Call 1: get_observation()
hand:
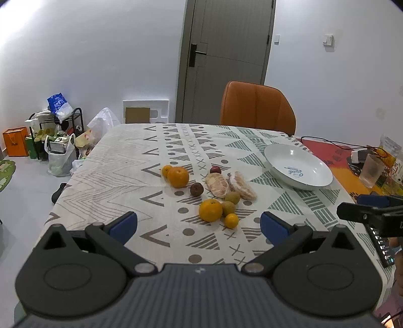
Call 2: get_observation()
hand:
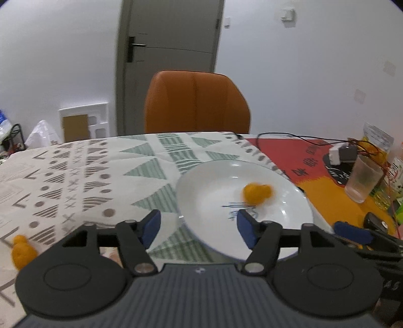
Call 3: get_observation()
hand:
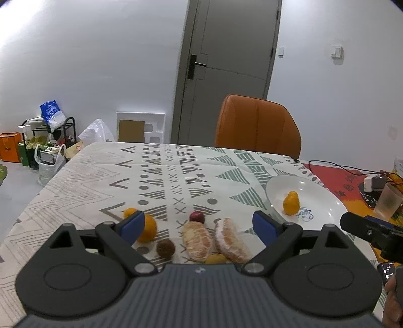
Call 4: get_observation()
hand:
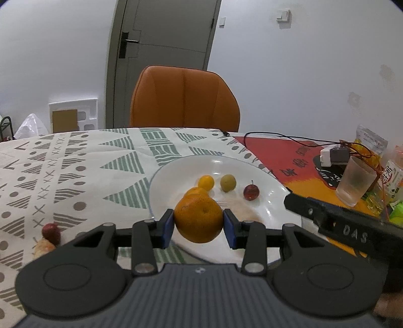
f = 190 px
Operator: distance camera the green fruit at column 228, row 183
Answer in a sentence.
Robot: The depth is 28.5 cm.
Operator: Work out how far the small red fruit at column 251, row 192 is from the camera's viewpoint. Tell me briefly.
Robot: Close to 27.7 cm.
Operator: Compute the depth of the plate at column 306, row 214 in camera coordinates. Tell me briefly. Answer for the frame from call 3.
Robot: Close to 33.8 cm.
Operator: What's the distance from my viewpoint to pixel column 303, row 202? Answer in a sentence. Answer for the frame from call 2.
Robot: It's roughly 26.3 cm from the lens.
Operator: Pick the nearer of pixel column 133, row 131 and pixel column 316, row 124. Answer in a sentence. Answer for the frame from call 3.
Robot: Pixel column 316, row 124 sits closer.
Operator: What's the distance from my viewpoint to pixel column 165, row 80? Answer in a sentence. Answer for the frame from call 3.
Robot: It's roughly 150.9 cm from the lens.
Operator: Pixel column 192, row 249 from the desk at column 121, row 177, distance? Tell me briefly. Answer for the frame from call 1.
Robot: Best guess: 21.3 cm.
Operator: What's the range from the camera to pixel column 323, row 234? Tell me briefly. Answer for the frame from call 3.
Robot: 7.5 cm from the camera.
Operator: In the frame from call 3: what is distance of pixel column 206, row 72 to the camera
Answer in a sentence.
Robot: The depth is 152.3 cm.
